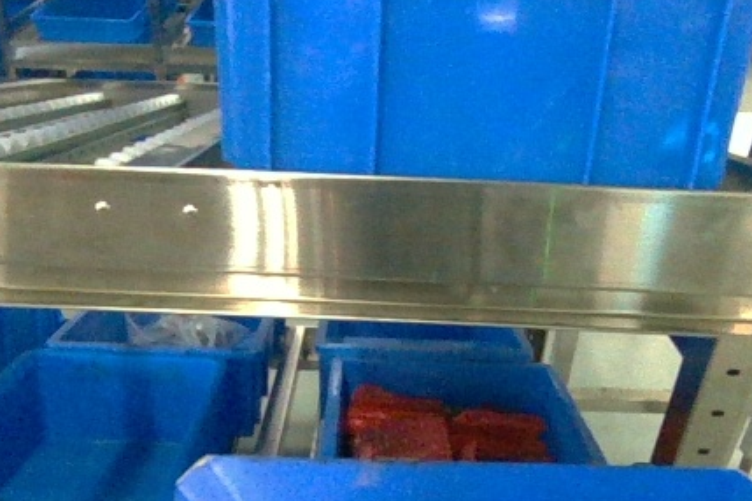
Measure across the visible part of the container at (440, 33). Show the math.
Actual size ≈ 32.8 cm
Opposite edges: (217, 23), (751, 48)
Size in pixels = √((751 - 217)² + (48 - 23)²) = 535 px
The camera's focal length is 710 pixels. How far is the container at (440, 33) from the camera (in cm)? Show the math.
Distance from the camera = focal length × actual size / size in pixels = 710 × 32.8 / 535 = 43.5 cm
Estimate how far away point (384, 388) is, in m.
1.143
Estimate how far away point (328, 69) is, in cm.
43.9
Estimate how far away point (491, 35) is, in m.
0.426
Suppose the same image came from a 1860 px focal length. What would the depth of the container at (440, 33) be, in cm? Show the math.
Distance from the camera = focal length × actual size / size in pixels = 1860 × 32.8 / 535 = 114.0 cm
